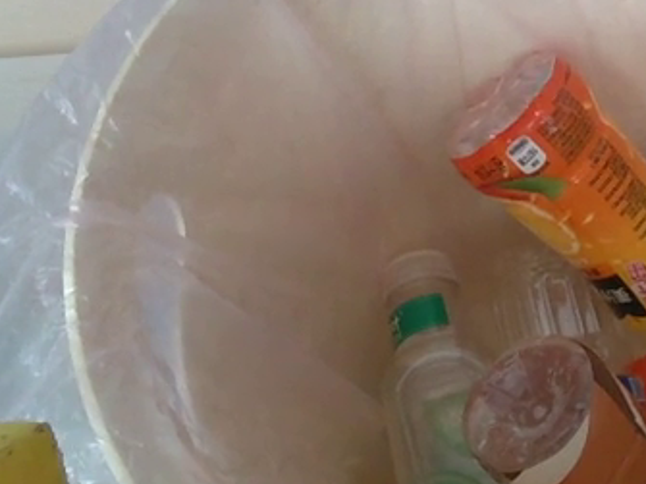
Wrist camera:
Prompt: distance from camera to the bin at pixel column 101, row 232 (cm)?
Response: 20.3

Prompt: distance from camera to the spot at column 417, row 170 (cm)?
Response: 36.8

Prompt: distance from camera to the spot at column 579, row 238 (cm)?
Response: 31.4

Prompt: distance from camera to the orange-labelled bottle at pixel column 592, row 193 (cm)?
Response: 30.1

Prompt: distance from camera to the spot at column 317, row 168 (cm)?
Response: 31.9

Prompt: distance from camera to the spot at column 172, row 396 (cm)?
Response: 19.7

